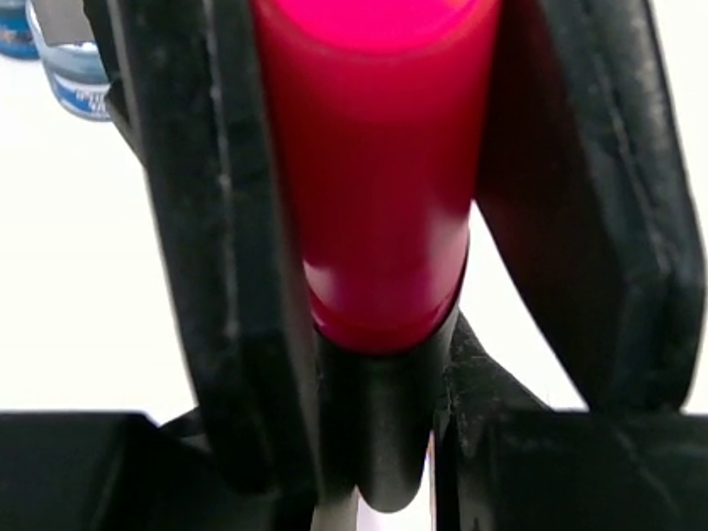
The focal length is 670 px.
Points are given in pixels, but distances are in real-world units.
Quick check: how far is point [513, 212] from point [63, 70]?
Answer: 40.2 centimeters.
From where this photo was taken, how far away is point [65, 145]?
Answer: 43.6 centimeters.
Compute the depth of point [513, 212] in camera coordinates.
Answer: 5.9 centimeters.
which one is more distant point [128, 348] or point [690, 65]
Answer: Point [690, 65].
What's the camera depth reading for point [138, 236]?
Answer: 42.4 centimeters.
Camera-to-point [90, 90] range?
Answer: 41.5 centimeters.
How far back from the lens is point [63, 70]?
Answer: 40.0 centimeters.
